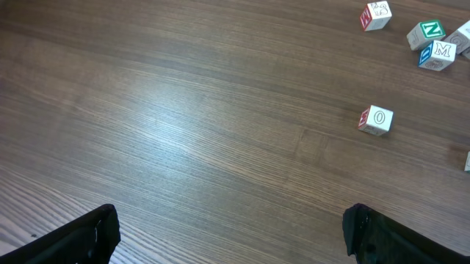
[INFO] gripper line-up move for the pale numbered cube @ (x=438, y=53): 30.3 cm to the right, 2.3 cm up
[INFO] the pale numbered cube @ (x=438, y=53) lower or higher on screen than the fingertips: higher
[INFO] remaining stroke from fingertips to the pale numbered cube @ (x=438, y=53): 29.9 cm
